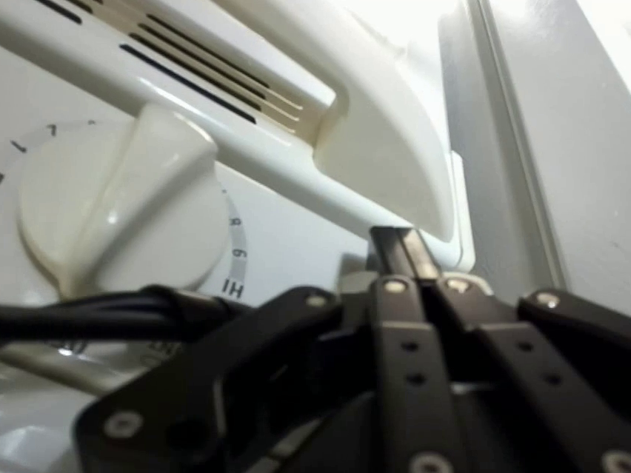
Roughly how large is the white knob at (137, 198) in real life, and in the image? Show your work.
Physical size ≈ 5.1 cm
Edges: (20, 209), (222, 191)
Size in pixels = √((222 - 20)² + (209 - 191)²) = 203 px
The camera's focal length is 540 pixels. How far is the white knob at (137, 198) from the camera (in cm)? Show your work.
Depth = focal length · physical size / size in pixels = 540 · 5.1 / 203 = 13.6 cm
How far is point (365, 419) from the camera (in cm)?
8.8
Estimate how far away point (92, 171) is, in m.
0.136
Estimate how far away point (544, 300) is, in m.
0.123
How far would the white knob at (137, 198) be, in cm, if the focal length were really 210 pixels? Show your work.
Depth = focal length · physical size / size in pixels = 210 · 5.1 / 203 = 5.3 cm
